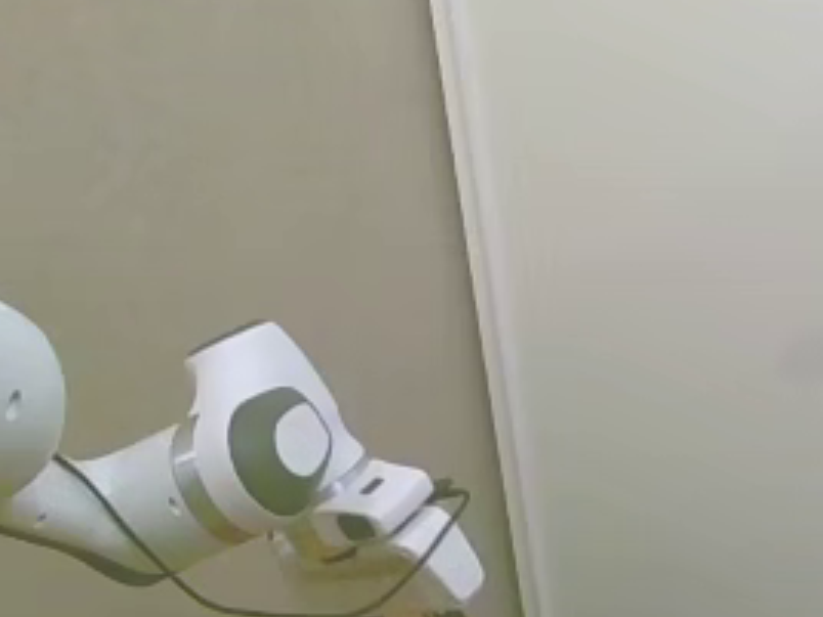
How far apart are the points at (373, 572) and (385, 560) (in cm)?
2.4
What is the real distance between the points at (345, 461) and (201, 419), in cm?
12.6
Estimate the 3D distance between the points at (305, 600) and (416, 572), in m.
0.156
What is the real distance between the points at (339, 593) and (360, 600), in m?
0.023
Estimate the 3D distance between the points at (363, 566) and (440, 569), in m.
0.087
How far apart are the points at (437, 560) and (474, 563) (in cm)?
3.4
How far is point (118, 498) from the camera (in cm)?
82.2
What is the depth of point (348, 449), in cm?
91.9
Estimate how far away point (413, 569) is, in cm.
91.1
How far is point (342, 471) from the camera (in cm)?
90.8
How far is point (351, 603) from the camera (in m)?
0.983
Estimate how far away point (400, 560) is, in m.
0.917
